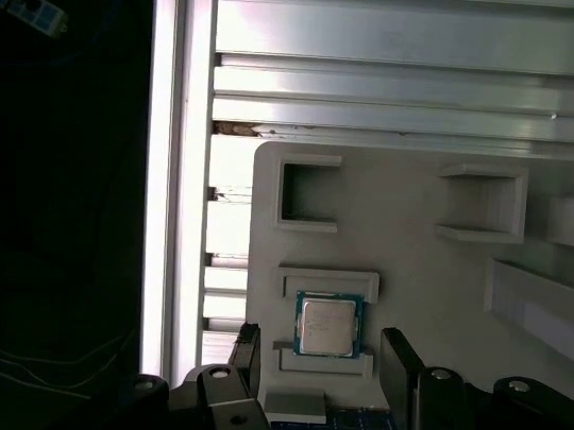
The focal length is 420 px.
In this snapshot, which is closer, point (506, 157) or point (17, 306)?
point (506, 157)

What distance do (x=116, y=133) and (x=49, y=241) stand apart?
335 millimetres

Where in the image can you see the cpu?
(326, 324)

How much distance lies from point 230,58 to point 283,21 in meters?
0.038

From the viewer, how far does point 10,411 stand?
3.801 feet

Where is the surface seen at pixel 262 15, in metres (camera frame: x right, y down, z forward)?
(-0.015, -0.118, 0.247)

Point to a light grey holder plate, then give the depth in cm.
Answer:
(422, 265), 24.6 cm

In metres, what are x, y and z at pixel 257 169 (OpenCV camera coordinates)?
(-0.017, -0.027, 0.247)

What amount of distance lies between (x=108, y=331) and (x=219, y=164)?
1.029m

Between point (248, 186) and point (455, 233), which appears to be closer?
point (455, 233)

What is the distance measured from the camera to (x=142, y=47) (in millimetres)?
1071

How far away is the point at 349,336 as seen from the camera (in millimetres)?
236

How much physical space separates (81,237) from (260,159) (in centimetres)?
101.2

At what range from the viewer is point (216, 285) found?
25.9cm

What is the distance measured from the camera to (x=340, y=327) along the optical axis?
0.774 feet

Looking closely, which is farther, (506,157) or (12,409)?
(12,409)

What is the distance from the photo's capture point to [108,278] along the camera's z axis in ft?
3.661

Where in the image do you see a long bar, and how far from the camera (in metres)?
[560, 312], 0.177 metres

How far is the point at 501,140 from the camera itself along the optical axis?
0.812 feet

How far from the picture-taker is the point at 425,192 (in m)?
0.243
